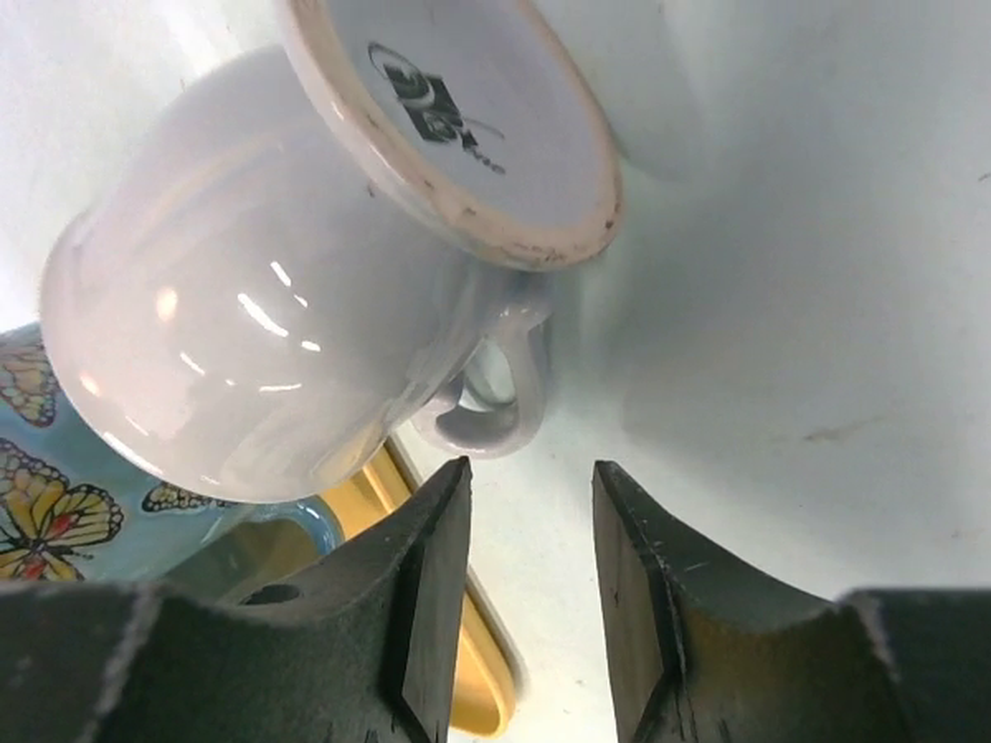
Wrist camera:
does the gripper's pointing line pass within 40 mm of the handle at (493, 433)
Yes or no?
yes
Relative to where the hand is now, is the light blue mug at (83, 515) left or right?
left
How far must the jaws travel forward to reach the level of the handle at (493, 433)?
0.8 in
